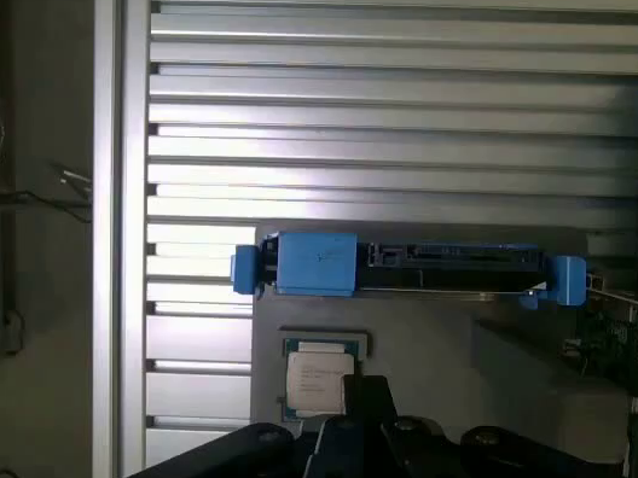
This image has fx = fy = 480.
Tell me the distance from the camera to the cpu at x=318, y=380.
300mm.

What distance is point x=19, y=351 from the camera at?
1193mm.

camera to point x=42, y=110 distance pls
1150mm.

